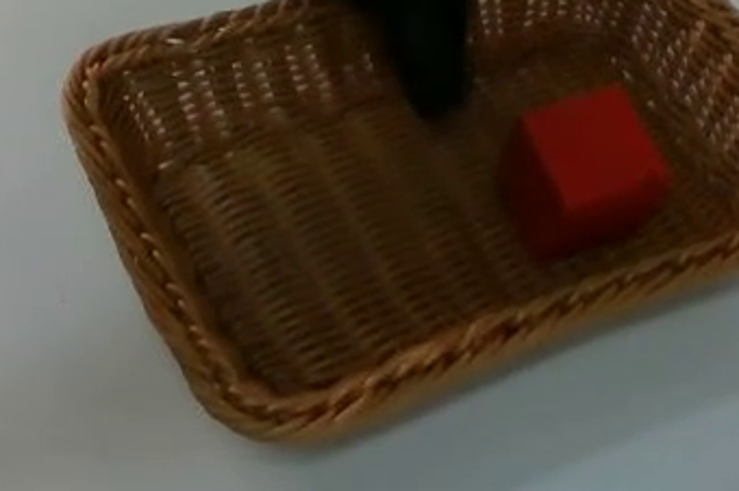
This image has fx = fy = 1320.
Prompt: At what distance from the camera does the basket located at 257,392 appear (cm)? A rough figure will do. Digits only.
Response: 47

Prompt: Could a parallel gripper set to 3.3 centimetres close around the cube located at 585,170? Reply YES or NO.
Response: NO

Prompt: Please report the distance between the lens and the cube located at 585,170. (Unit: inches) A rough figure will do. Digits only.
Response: 21

